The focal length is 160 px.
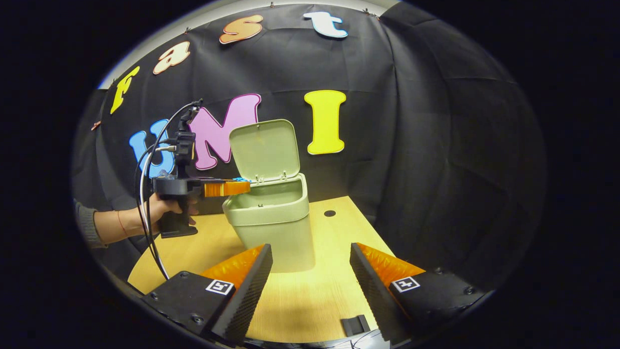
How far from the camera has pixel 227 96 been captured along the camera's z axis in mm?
493

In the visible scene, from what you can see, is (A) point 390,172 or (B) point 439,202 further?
(A) point 390,172

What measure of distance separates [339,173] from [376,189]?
234 millimetres

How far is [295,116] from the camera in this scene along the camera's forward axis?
576mm

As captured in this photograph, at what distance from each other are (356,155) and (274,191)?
403mm

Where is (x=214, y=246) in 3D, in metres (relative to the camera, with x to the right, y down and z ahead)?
(-0.387, 0.326, 0.511)

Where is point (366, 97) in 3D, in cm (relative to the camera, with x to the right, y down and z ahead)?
(23.3, -36.1, 57.1)

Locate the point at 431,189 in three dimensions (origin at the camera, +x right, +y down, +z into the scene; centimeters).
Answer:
(49.5, 6.3, 52.5)

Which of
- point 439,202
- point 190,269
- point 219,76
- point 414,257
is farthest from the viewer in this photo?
point 414,257

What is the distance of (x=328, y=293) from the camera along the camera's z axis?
30.8cm

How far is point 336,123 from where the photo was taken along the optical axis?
1.987 ft

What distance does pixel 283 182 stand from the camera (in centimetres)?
47.8

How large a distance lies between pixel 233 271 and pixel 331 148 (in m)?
0.619

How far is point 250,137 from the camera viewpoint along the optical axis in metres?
0.413

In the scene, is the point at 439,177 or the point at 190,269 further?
the point at 439,177

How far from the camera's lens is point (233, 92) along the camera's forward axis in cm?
49.1

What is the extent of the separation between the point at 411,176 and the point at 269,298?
2.345 feet

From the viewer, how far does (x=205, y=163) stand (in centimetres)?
59.6

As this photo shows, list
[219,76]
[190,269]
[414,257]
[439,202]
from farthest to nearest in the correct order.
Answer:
[414,257] → [439,202] → [219,76] → [190,269]

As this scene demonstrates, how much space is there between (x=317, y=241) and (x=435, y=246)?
563 mm

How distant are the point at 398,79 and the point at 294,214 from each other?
0.709 metres

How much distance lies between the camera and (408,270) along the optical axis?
0.078m

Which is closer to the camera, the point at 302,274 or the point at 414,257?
the point at 302,274
